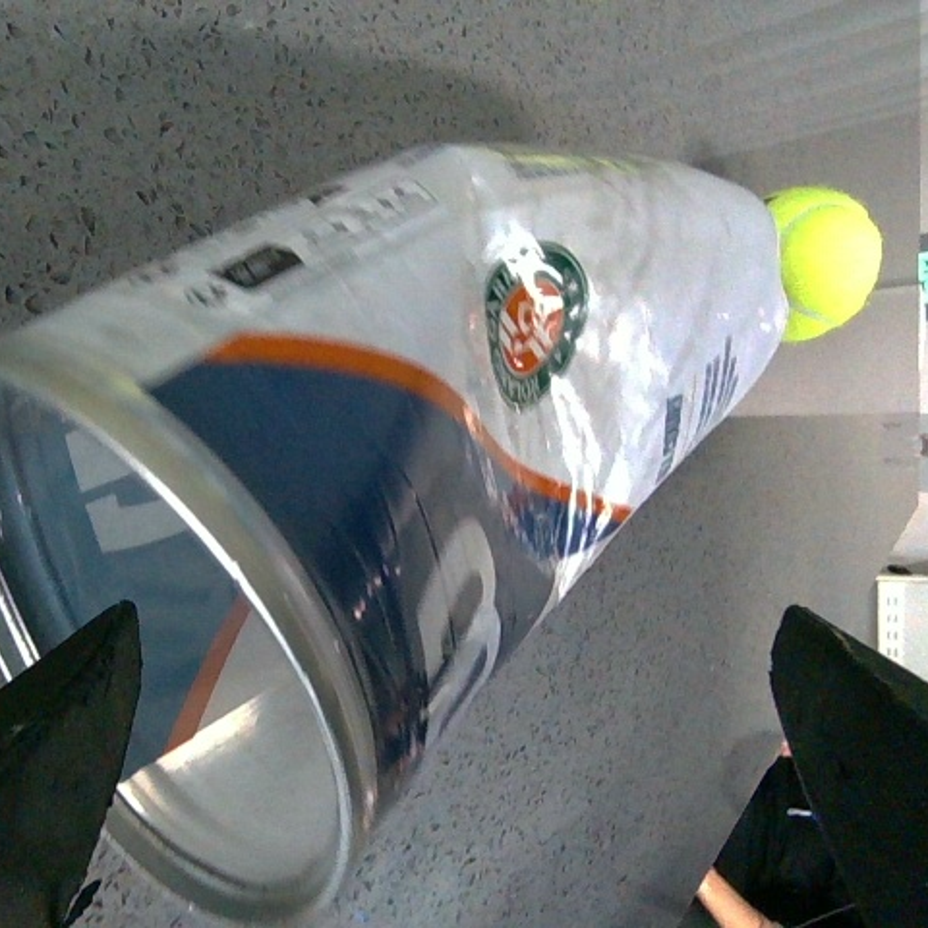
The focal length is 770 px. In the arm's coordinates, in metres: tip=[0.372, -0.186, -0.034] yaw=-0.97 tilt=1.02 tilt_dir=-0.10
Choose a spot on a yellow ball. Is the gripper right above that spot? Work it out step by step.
Yellow ball: at (828, 232)
Going straight down, the gripper lands at: (445, 637)
Error right in the image ≈ 0.268 m
Error up in the image ≈ 0.169 m
Image right, in the arm's axes = (cos(yaw), sin(yaw)) = (cos(-0.97), sin(-0.97)) = (0.565, -0.825)
Image up, in the arm's axes = (-sin(yaw), cos(yaw)) = (0.825, 0.565)
Move = error right × image right + error up × image up = 0.268 × (0.565, -0.825) + 0.169 × (0.825, 0.565) = (0.291, -0.126) m
New position = tip + move = (0.372, -0.186) + (0.291, -0.126) = (0.663, -0.312) m
Distance to move = √(0.291² + (-0.126)²) = 0.317 m
Lined up (within 0.02 m)? 0.317 ≥ 0.02, so no
